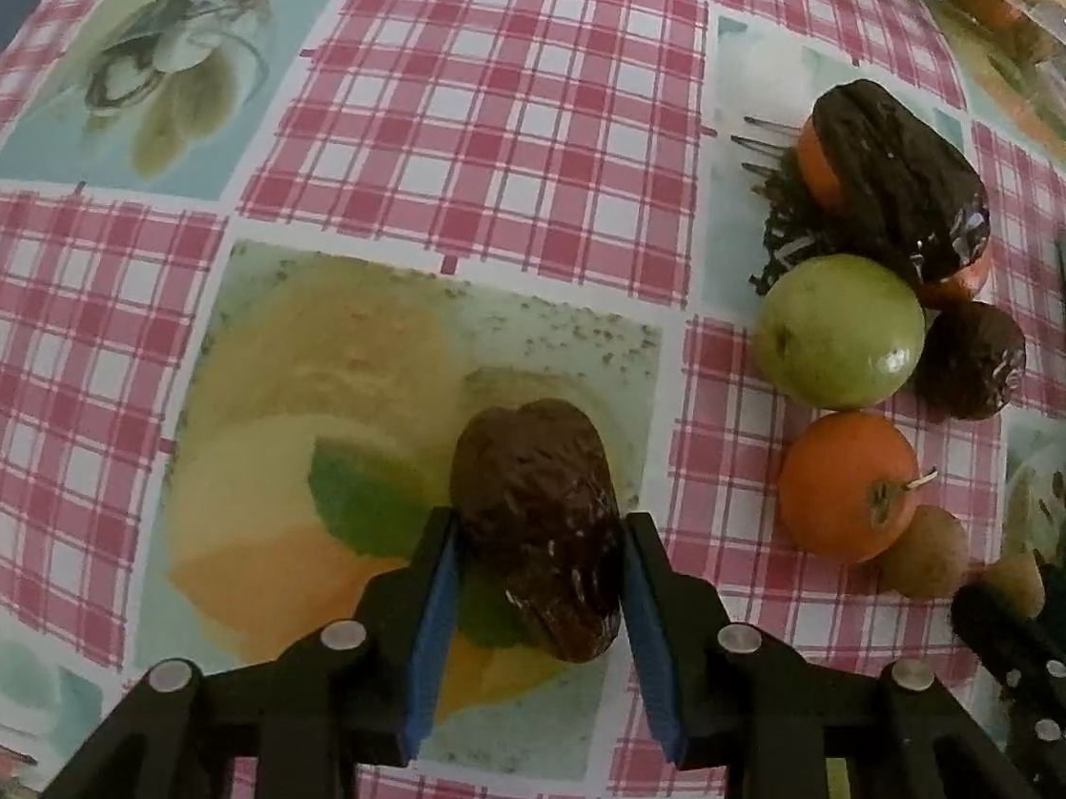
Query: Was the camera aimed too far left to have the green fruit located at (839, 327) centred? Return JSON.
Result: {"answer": "yes"}
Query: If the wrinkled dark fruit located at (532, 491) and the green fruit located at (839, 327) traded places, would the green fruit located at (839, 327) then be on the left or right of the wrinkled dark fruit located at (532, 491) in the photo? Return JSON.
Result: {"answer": "left"}
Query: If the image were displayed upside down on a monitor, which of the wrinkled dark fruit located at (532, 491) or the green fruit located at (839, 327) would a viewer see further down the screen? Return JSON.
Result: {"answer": "the green fruit"}
